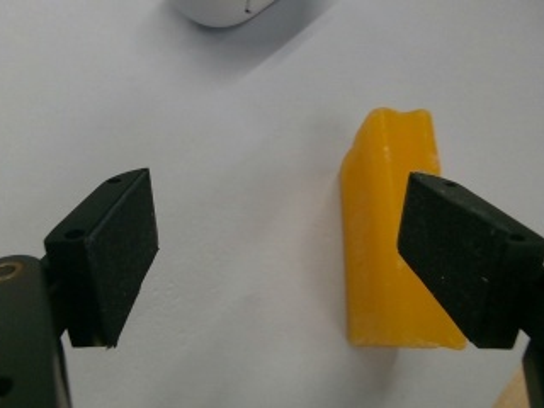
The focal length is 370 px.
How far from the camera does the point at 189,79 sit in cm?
25.5

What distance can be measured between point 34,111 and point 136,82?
6.9 cm

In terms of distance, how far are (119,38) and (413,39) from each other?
0.220 metres

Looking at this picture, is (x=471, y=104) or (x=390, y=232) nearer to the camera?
(x=390, y=232)

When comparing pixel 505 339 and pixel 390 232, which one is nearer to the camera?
pixel 505 339

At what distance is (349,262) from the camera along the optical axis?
20.4 cm

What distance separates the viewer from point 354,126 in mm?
253

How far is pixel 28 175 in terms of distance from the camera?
8.55 inches

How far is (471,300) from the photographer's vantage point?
0.272ft

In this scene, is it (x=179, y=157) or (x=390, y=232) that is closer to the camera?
(x=390, y=232)

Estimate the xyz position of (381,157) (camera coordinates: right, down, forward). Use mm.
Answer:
(49, -21, 170)

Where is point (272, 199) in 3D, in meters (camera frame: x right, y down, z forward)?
(0.000, -0.003, 0.227)

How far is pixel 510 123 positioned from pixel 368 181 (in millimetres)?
159

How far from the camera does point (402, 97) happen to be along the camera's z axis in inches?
10.44

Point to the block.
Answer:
(390, 247)

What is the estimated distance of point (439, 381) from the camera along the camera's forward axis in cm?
19.8

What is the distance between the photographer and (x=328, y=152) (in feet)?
0.799

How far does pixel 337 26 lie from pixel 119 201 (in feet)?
0.839
